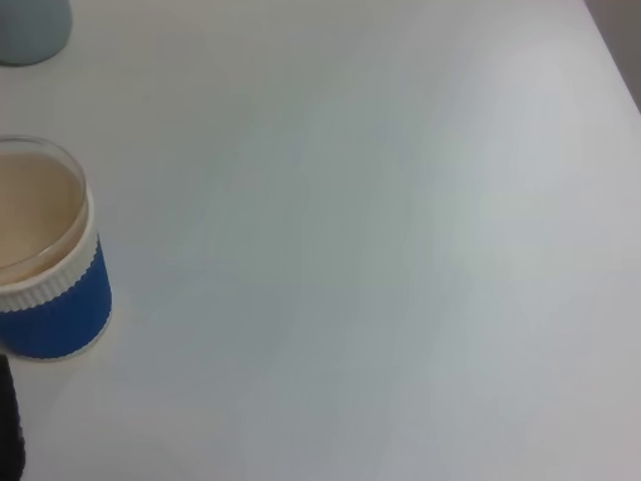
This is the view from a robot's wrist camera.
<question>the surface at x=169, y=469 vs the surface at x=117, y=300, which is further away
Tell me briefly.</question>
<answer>The farther one is the surface at x=117, y=300.</answer>
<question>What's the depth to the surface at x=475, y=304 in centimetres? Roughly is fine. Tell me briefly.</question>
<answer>Somewhere near 41cm.</answer>
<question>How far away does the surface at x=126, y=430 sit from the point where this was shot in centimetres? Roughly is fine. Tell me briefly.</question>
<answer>Roughly 35cm.</answer>
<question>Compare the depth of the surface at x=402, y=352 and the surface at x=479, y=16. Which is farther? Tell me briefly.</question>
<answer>The surface at x=479, y=16, it's more distant.</answer>
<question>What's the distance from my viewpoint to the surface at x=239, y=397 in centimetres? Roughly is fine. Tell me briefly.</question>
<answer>37cm from the camera.</answer>
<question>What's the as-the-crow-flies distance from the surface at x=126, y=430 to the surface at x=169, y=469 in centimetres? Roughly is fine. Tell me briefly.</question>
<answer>About 3cm apart.</answer>
